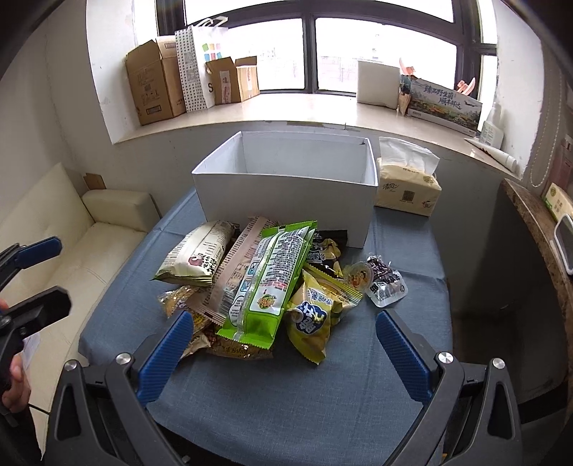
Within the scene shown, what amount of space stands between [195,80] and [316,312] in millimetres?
932

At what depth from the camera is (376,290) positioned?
279 millimetres

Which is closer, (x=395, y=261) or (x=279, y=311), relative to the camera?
(x=279, y=311)

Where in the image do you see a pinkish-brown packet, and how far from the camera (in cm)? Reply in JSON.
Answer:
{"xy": [236, 272], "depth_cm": 26.7}

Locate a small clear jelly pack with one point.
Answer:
(387, 286)

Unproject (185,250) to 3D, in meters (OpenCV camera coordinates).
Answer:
(-0.119, 0.003, 0.252)

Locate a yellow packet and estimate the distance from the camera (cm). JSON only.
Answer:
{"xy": [315, 316], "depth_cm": 22.2}

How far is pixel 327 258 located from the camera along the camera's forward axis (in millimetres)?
293

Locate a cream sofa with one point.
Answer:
(89,243)

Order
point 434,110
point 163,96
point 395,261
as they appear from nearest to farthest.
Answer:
point 395,261 < point 434,110 < point 163,96

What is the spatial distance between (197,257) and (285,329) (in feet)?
0.46

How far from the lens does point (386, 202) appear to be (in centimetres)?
40.8

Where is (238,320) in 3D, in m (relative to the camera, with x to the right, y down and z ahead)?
(-0.044, 0.074, 0.213)

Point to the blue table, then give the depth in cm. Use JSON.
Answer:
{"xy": [286, 402], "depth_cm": 20.5}

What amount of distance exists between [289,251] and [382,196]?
0.28m

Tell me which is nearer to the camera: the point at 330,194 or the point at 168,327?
the point at 168,327

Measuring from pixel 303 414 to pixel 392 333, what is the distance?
0.18 meters

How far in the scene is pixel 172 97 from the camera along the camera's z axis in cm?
65.7

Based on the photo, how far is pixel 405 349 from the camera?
2.98 inches

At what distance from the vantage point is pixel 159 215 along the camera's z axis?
0.90m

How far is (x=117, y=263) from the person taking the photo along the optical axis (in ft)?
2.38

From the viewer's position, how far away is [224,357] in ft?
0.80

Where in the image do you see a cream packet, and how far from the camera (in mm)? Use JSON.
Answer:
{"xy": [197, 255], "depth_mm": 250}
